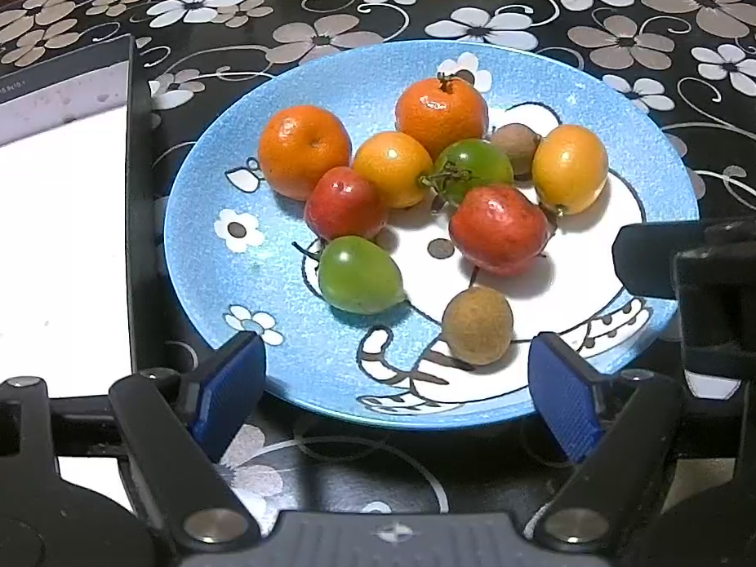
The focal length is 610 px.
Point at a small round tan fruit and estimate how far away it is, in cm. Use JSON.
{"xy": [478, 317], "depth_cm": 19.1}
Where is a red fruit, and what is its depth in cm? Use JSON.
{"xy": [501, 229], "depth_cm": 20.9}
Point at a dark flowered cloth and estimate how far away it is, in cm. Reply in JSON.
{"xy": [741, 64], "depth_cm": 34.7}
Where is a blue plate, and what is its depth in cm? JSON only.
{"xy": [237, 269], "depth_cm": 22.7}
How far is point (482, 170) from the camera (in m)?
0.234
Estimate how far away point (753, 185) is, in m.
0.266
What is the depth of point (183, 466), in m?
0.071
